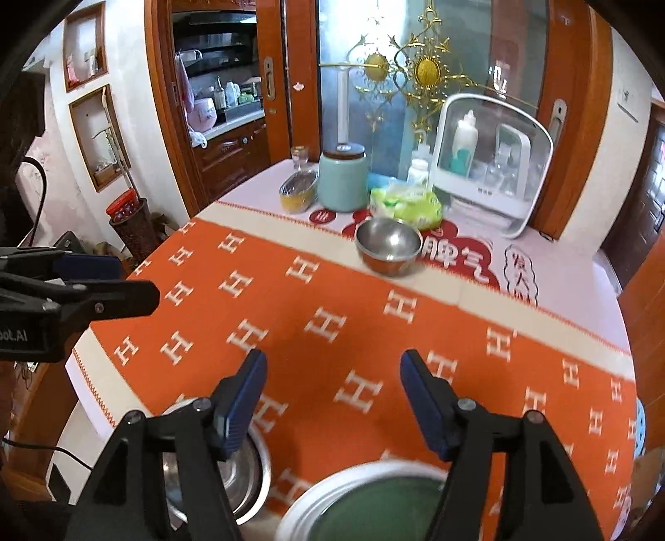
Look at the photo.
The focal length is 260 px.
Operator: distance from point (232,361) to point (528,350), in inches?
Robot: Roughly 18.0 inches in a straight line.
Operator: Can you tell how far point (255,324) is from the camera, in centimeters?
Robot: 36.3 centimeters.
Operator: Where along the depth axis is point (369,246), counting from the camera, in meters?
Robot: Point (369,246) sits about 0.424 meters away.
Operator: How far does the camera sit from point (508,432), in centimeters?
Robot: Maybe 6.4 centimeters.
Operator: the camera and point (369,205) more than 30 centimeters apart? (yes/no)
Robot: yes
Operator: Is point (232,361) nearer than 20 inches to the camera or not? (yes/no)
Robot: yes
